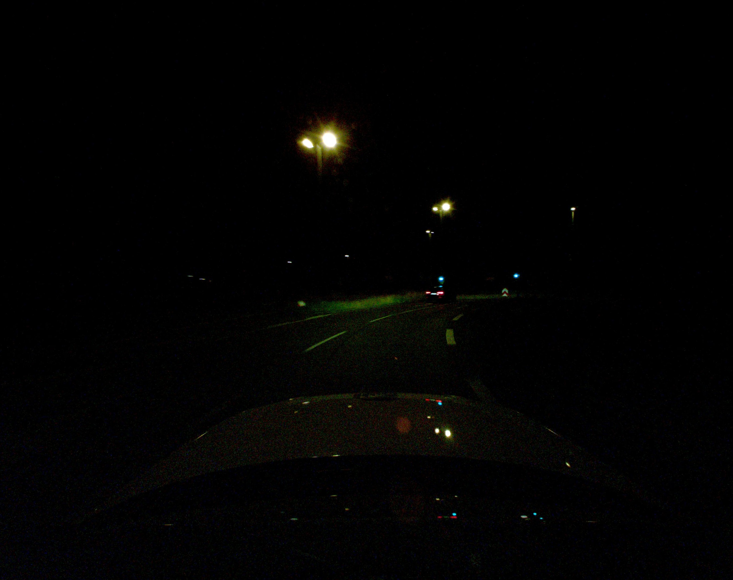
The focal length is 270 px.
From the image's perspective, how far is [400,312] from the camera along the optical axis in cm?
1643

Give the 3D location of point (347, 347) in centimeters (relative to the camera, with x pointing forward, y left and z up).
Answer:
(705, 63, -149)

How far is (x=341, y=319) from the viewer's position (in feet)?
42.8

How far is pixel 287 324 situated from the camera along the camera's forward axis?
436 inches

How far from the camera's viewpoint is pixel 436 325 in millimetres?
11224

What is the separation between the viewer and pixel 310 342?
756 cm

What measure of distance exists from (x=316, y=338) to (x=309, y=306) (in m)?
8.11

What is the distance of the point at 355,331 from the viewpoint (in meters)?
9.53

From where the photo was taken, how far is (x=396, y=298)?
2421 cm

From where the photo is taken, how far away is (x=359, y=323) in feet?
38.4

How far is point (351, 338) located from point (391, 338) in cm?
121

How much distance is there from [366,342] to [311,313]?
896 cm

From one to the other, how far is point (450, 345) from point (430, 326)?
354cm

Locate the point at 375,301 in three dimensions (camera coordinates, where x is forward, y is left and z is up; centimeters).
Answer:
(2131, -29, -97)

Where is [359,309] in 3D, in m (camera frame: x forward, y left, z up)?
(18.49, 0.79, -1.39)

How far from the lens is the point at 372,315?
49.3ft
